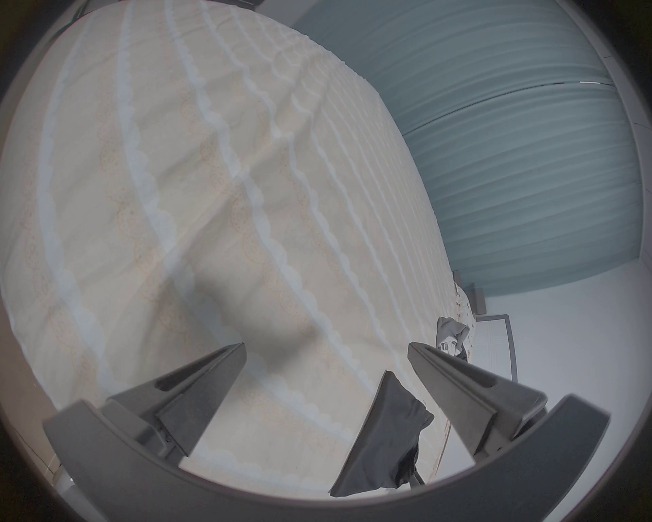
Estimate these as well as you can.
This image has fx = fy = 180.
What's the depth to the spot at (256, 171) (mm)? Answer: The spot at (256, 171) sits about 148 mm away.
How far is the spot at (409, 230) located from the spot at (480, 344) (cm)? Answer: About 136.7 cm apart.
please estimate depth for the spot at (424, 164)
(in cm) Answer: Around 118.6 cm.
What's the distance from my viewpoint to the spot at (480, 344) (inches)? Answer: Around 41.0 in.
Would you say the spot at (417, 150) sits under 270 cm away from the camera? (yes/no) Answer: Yes.
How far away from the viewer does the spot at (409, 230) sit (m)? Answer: 0.476 m from the camera.
